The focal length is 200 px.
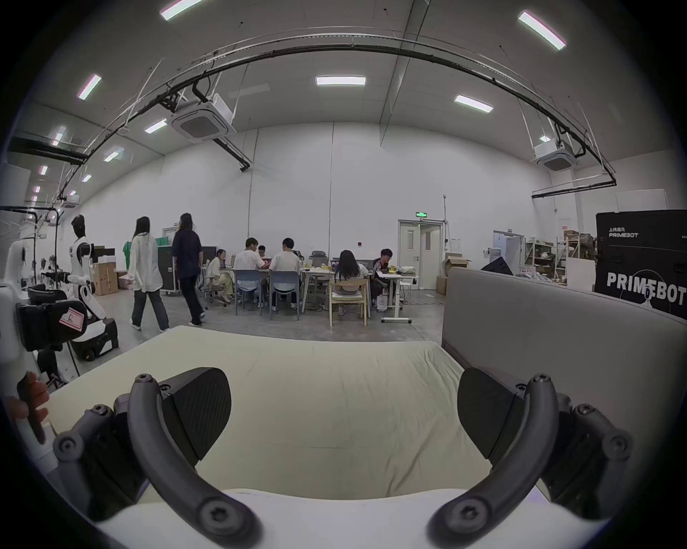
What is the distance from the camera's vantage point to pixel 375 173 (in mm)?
5722

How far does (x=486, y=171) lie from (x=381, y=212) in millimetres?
4492

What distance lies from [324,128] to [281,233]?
3.757m

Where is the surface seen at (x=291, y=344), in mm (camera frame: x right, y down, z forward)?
(-336, 443, 1231)

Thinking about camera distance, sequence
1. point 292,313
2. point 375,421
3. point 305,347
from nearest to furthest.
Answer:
point 375,421, point 305,347, point 292,313

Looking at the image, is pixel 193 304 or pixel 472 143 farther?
pixel 472 143

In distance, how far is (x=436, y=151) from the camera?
18.326ft

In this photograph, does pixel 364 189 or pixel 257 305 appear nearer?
pixel 257 305

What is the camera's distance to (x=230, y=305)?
3.815 metres

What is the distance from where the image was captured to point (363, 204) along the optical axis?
5.835 meters

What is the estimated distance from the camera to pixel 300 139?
5.568 metres

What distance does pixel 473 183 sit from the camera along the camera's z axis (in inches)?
223.19

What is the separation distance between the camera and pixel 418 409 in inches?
25.05

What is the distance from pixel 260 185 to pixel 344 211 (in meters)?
2.840

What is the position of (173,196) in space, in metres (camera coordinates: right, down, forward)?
(-6.604, -3.031, 5.677)

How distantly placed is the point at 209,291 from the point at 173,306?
1.009m

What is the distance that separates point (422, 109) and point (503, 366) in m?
6.651

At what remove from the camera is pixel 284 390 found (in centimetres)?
76.0

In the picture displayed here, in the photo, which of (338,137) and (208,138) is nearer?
(208,138)

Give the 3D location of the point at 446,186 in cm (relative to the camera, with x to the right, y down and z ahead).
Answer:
(336.2, -289.0, 573.1)

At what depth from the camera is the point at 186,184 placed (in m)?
5.646

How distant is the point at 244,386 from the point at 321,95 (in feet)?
20.844

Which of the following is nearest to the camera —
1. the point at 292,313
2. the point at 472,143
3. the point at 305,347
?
the point at 305,347
